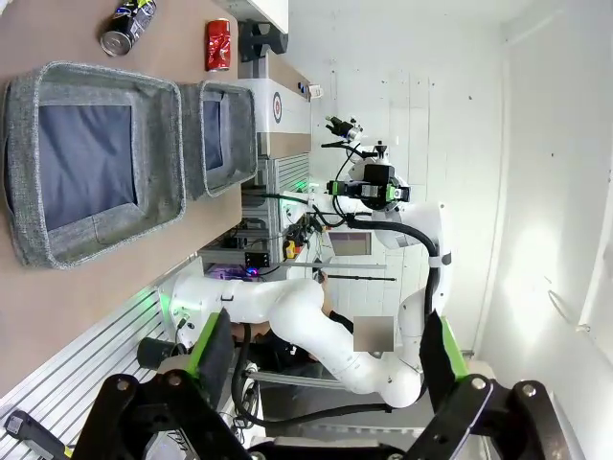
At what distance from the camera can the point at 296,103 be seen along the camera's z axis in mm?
2296

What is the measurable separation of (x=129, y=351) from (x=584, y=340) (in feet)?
7.58

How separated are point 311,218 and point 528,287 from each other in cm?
186.4

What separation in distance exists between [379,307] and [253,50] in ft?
8.70

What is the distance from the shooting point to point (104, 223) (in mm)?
450

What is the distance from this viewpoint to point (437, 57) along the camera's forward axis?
278.5 cm

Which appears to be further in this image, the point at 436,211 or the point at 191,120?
the point at 436,211

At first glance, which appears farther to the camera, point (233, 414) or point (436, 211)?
point (233, 414)

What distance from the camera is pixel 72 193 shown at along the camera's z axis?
0.39m

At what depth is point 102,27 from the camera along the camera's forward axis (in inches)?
15.20

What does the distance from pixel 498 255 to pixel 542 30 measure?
2.16m

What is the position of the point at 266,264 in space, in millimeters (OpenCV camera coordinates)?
(-251, 175, 2026)

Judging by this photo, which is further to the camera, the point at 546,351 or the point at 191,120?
the point at 546,351

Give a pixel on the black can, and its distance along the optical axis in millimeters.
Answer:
[127,25], 388 millimeters

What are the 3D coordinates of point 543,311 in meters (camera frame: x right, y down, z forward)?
(1.752, 0.583, 2.154)

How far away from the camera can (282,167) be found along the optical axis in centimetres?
199.5

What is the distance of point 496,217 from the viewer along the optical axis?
3095mm

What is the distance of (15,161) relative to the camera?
10.30 inches
